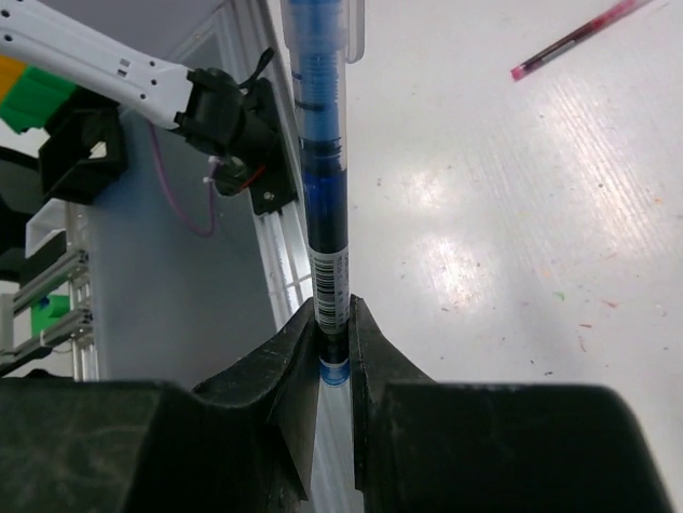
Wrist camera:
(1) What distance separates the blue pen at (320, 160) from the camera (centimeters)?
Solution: roughly 8.5cm
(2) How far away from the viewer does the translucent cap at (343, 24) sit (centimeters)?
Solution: roughly 7.3cm
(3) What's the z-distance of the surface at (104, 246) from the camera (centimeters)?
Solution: roughly 79.6cm
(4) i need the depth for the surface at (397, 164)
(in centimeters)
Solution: roughly 48.1cm
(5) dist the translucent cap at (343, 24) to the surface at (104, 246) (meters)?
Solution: roughly 0.849m
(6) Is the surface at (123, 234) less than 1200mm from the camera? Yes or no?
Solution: yes
